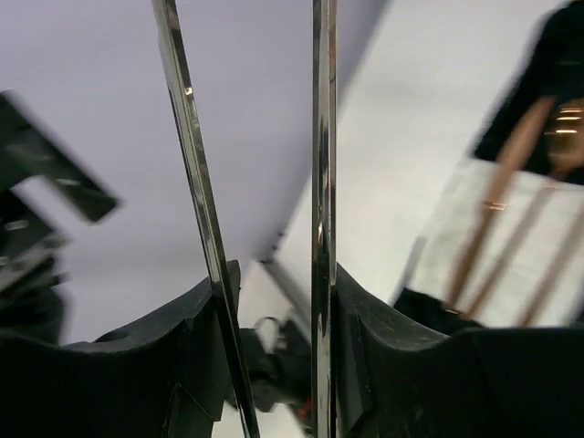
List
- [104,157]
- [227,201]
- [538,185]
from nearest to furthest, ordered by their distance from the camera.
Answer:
[538,185]
[104,157]
[227,201]

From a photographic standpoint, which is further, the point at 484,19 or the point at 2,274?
the point at 484,19

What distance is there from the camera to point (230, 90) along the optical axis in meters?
0.599

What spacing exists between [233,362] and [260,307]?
564 millimetres

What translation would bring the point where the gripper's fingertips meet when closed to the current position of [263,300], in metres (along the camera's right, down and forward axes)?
(-0.052, 0.127, 0.521)

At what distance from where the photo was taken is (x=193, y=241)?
26.48 inches

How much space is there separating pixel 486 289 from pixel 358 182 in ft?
0.831

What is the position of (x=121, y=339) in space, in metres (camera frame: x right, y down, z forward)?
(-0.034, 0.023, 0.070)

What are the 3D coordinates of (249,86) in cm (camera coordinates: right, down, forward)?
(-7.5, -22.9, 60.8)

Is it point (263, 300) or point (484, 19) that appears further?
point (263, 300)

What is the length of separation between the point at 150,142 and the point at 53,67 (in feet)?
0.520

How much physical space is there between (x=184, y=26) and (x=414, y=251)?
46.4cm

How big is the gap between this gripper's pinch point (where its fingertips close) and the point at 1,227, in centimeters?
20.0

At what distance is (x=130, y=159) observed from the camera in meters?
0.576

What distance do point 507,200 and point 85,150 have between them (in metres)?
0.565

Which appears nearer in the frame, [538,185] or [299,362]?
[538,185]

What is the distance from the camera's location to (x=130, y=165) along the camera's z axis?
0.579m

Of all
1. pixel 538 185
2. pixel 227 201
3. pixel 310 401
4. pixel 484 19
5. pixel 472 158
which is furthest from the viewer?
pixel 227 201

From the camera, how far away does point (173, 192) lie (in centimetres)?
62.4

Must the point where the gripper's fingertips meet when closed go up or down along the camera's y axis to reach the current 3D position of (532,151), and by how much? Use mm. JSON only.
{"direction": "up", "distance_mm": 83}

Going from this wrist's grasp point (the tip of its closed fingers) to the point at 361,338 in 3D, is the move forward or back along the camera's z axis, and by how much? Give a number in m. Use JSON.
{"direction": "back", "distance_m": 0.078}

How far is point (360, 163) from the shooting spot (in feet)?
1.762

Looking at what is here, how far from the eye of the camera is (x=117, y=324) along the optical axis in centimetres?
67.3

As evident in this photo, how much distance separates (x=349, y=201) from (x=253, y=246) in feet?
0.863

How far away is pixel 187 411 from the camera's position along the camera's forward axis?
73 millimetres

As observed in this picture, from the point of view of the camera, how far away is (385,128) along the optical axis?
511 millimetres

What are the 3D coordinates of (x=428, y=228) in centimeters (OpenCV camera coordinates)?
(14.3, 0.7, 38.2)
